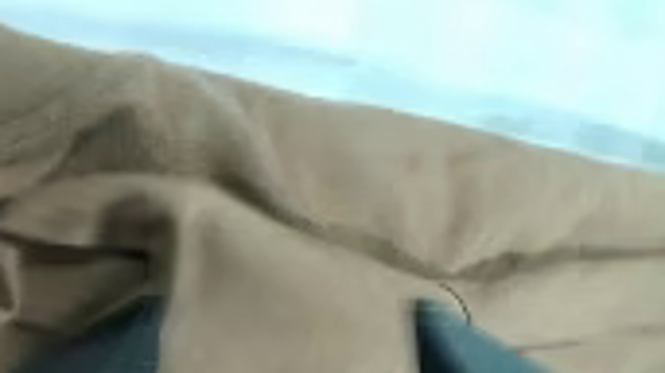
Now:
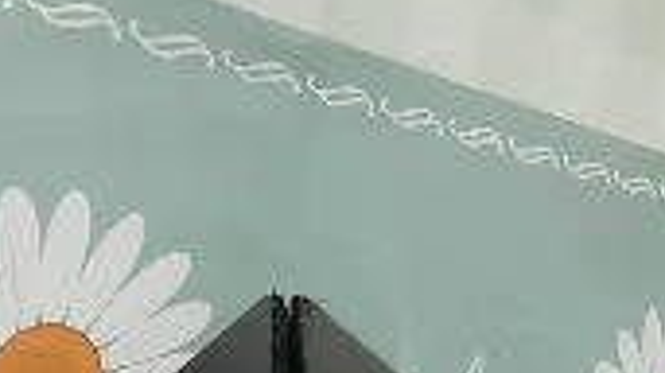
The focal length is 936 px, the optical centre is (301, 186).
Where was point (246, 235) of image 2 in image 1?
out of view
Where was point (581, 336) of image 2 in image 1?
out of view
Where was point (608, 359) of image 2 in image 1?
out of view
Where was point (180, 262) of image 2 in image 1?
out of view
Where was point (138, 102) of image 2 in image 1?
out of view
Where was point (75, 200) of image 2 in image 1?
out of view
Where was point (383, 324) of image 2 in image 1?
out of view
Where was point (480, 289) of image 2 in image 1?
out of view
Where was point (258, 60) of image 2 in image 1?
out of view
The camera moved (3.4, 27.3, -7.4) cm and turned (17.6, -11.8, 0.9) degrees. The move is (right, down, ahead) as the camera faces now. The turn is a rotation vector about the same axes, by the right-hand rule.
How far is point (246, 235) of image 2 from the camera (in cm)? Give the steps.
Same point in image 1: out of view, so can't triangulate
Estimated depth ≈ 32.1 cm
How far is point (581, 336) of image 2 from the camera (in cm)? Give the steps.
Same point in image 1: out of view, so can't triangulate
Estimated depth ≈ 41.9 cm
